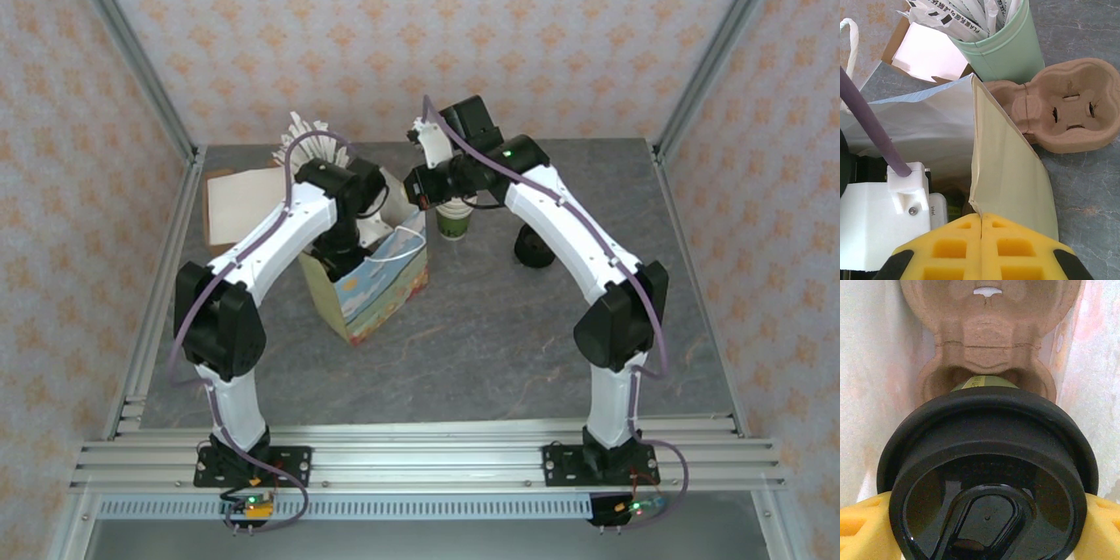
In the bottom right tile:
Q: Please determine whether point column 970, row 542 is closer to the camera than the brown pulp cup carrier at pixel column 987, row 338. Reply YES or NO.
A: YES
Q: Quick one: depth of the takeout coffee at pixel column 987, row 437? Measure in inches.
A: 2.5 inches
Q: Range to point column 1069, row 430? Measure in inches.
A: 3.0 inches
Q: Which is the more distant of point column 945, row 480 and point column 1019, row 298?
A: point column 1019, row 298
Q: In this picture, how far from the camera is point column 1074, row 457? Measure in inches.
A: 3.3 inches
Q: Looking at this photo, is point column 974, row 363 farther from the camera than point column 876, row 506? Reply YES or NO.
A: YES
